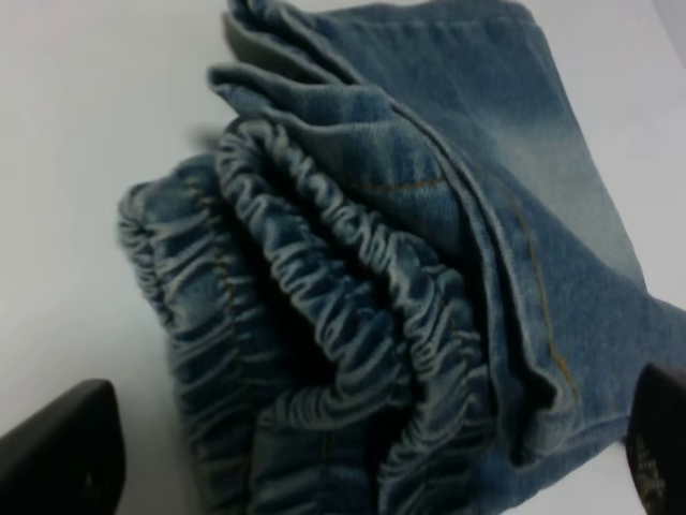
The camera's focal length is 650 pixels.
the surface at (x=108, y=474) / the surface at (x=15, y=439) distance ... 2.4 centimetres
Euclidean the surface at (x=656, y=443)–the surface at (x=49, y=416) ... 10.2 centimetres
spatial distance the surface at (x=667, y=433) to the surface at (x=87, y=388) ... 10.0 centimetres
the surface at (x=87, y=388) distance from lens ... 11.8 centimetres
the surface at (x=656, y=443) depth value ... 11.2 centimetres
depth to the surface at (x=15, y=439) ... 10.1 centimetres
